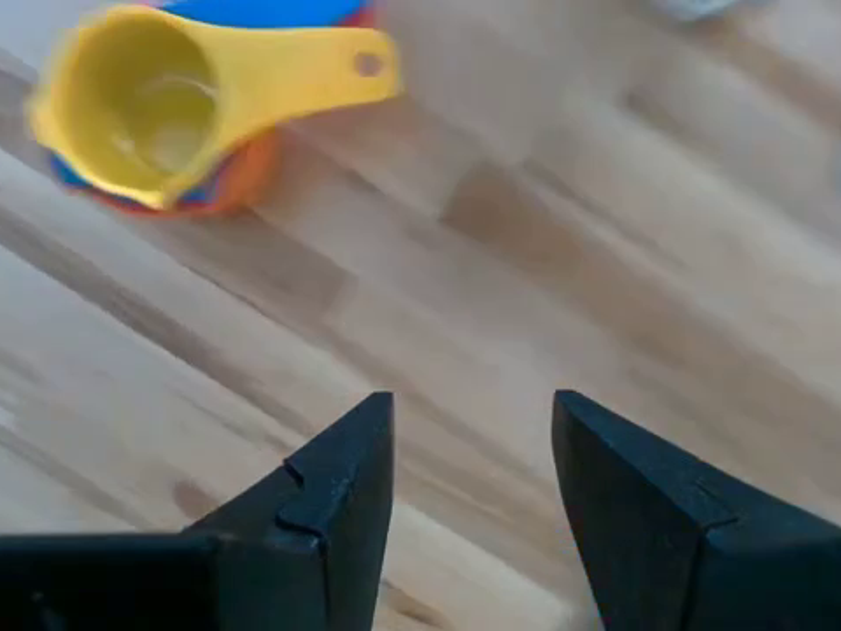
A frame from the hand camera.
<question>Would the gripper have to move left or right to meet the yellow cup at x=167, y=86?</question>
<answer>Left</answer>
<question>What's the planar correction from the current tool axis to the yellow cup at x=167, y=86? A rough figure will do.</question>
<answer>Left by 13 centimeters, up by 6 centimeters</answer>
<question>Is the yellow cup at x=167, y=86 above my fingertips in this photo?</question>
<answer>Yes</answer>
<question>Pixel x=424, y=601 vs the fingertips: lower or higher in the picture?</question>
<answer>Lower</answer>
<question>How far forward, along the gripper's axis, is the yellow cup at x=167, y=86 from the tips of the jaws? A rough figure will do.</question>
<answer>17 centimeters</answer>
